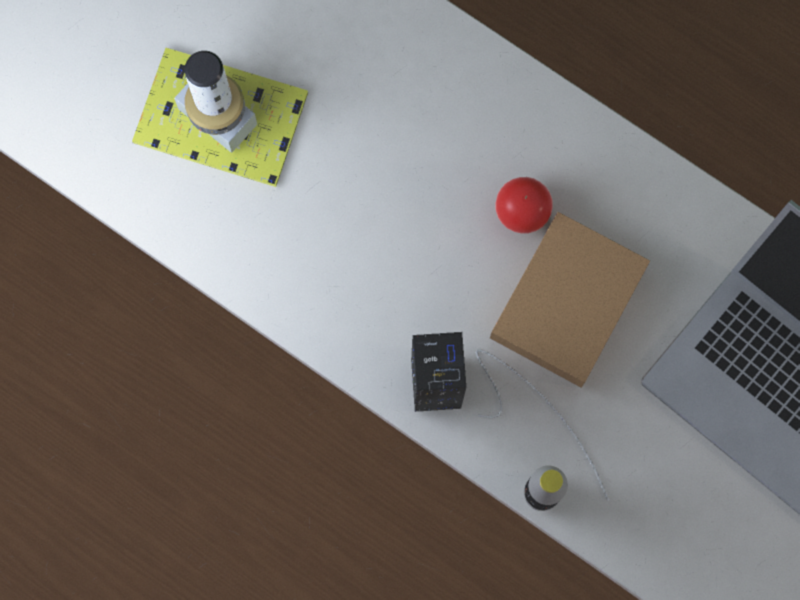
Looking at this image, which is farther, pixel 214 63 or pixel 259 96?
pixel 259 96

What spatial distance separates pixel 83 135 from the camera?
104.50 inches

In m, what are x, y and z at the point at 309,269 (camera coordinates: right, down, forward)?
(-0.132, -0.045, 2.614)

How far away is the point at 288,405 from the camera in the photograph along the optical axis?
333.2 centimetres

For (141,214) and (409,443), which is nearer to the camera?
(141,214)

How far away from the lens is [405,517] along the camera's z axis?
10.794 ft

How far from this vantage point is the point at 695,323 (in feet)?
8.486

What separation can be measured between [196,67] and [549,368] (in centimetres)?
65.8

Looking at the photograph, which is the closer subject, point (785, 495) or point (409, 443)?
point (785, 495)

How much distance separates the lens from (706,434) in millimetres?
2554

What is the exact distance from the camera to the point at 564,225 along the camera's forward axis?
2577 mm

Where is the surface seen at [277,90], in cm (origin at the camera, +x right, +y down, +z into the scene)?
(-18.2, -31.2, 265.8)

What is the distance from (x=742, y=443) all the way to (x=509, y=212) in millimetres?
469

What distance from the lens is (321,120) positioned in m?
2.660

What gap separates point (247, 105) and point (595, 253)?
22.07 inches

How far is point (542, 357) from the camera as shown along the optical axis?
253.7 cm

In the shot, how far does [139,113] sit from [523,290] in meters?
0.632
